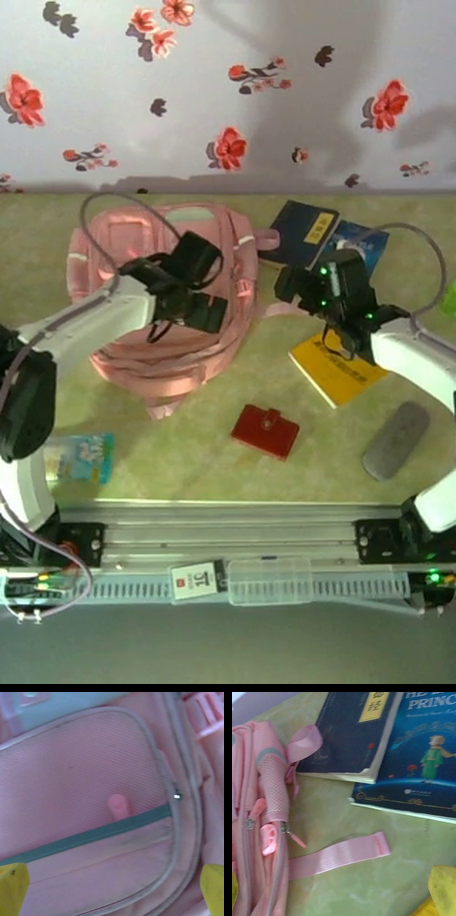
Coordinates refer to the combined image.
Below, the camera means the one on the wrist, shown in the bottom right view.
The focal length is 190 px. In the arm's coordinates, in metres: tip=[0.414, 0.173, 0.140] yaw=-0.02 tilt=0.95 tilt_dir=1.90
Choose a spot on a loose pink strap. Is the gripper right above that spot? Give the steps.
Loose pink strap: at (336, 857)
Going straight down, the gripper lands at: (386, 883)
Error right in the picture ≈ -0.050 m
Error up in the picture ≈ 0.029 m
Picture right, in the arm's axes = (cos(yaw), sin(yaw)) = (cos(-0.02), sin(-0.02)) = (1.000, -0.020)
Picture up, in the arm's axes = (-sin(yaw), cos(yaw)) = (0.020, 1.000)
Move = error right × picture right + error up × picture up = -0.050 × (1.000, -0.020) + 0.029 × (0.020, 1.000) = (-0.049, 0.030) m
Goal = tip + move = (0.414, 0.173) + (-0.049, 0.030) = (0.365, 0.203) m
Length of the move = √((-0.049)² + 0.030²) = 0.057 m
Lined up (within 0.02 m)? 0.057 ≥ 0.02, so no
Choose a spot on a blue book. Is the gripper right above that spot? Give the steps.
Blue book: at (436, 757)
Going straight down, the gripper lands at: (386, 883)
Error right in the picture ≈ 0.074 m
Error up in the picture ≈ 0.120 m
Picture right, in the arm's axes = (cos(yaw), sin(yaw)) = (cos(-0.02), sin(-0.02)) = (1.000, -0.020)
Picture up, in the arm's axes = (-sin(yaw), cos(yaw)) = (0.020, 1.000)
Move = error right × picture right + error up × picture up = 0.074 × (1.000, -0.020) + 0.120 × (0.020, 1.000) = (0.076, 0.119) m
Goal = tip + move = (0.414, 0.173) + (0.076, 0.119) = (0.490, 0.292) m
Length of the move = √(0.076² + 0.119²) = 0.141 m
Lined up (within 0.02 m)? 0.141 ≥ 0.02, so no
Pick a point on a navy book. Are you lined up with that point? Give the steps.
Navy book: at (352, 727)
Going straight down, the gripper lands at: (386, 883)
Error right in the picture ≈ -0.014 m
Error up in the picture ≈ 0.198 m
Picture right, in the arm's axes = (cos(yaw), sin(yaw)) = (cos(-0.02), sin(-0.02)) = (1.000, -0.020)
Picture up, in the arm's axes = (-sin(yaw), cos(yaw)) = (0.020, 1.000)
Move = error right × picture right + error up × picture up = -0.014 × (1.000, -0.020) + 0.198 × (0.020, 1.000) = (-0.010, 0.198) m
Goal = tip + move = (0.414, 0.173) + (-0.010, 0.198) = (0.404, 0.371) m
Length of the move = √((-0.010)² + 0.198²) = 0.198 m
Lined up (within 0.02 m)? 0.198 ≥ 0.02, so no
